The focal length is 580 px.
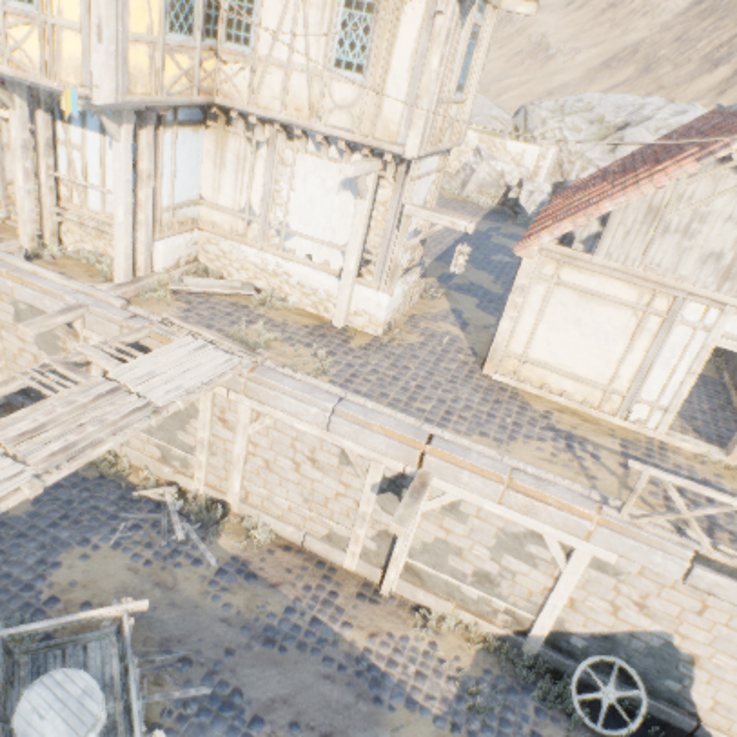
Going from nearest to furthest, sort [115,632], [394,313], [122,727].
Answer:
[122,727], [115,632], [394,313]

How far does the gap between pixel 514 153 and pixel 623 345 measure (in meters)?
19.7

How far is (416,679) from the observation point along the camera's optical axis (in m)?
9.83

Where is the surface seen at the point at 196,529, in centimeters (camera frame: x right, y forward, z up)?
(-347, 1157, -324)

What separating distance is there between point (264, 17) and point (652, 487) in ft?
37.2

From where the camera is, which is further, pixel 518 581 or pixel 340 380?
pixel 340 380

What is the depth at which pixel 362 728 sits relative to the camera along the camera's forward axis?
8.92 meters

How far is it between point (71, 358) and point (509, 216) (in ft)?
73.4

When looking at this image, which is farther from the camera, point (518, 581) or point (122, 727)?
point (518, 581)

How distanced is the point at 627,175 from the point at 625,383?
14.0ft

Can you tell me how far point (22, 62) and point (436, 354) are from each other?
31.5 ft

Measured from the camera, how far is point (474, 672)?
1020 cm

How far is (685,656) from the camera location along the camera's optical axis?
31.5ft

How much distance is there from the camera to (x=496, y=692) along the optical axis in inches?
392

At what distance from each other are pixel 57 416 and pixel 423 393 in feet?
21.4

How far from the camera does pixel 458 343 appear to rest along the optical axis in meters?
14.0

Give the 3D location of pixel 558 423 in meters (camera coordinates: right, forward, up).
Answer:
(3.74, 11.66, -1.10)

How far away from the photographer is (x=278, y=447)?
11.1 m

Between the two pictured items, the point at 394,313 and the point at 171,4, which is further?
the point at 394,313

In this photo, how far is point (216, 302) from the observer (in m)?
13.2

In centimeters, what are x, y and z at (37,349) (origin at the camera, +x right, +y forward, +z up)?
(-736, 1262, 42)

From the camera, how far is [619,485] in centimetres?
1026

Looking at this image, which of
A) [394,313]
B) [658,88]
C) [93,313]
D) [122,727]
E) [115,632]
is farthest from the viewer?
[658,88]
